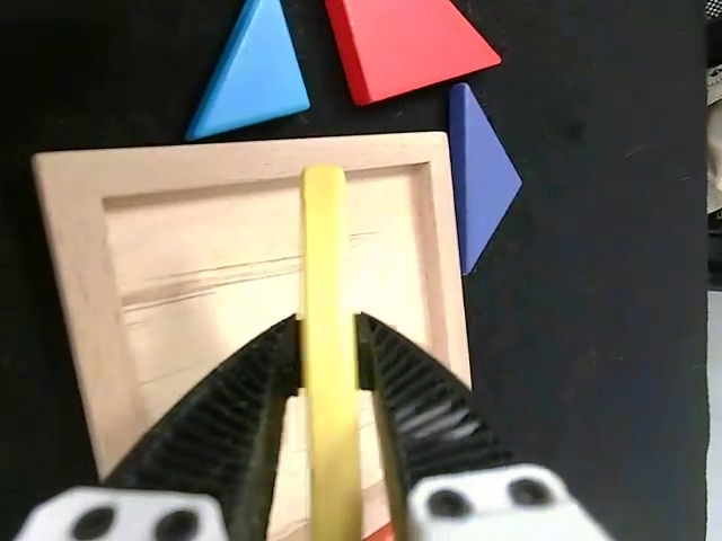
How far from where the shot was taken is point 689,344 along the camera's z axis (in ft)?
1.252

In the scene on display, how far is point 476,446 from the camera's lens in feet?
0.289

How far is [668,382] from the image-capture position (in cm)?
35.6

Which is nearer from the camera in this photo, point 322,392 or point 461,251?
point 322,392

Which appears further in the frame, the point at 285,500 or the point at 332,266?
the point at 285,500

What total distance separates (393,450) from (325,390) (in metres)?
0.018

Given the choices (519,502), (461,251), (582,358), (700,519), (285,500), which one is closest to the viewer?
(519,502)

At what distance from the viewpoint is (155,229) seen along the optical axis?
0.123 m

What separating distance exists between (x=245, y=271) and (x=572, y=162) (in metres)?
0.190

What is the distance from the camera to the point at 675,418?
36.9 centimetres

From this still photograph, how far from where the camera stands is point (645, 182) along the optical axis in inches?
12.49

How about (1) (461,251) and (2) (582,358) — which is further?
(2) (582,358)

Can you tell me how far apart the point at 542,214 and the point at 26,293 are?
20.9cm

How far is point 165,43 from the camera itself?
0.420 ft

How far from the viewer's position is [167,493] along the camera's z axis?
77 millimetres

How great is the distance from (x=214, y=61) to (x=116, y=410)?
0.298ft

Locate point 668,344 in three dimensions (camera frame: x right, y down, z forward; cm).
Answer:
(21.5, 5.6, 35.3)

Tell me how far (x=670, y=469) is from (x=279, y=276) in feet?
1.188

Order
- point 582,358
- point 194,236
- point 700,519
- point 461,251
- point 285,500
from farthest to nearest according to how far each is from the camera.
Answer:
point 700,519, point 582,358, point 461,251, point 285,500, point 194,236

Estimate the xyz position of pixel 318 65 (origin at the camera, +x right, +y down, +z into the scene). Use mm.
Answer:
(-11, -60, 158)

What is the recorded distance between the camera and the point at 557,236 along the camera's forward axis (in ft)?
0.829

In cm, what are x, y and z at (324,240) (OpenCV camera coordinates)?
(-0.6, -0.5, 10.8)

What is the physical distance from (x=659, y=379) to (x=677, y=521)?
130 mm
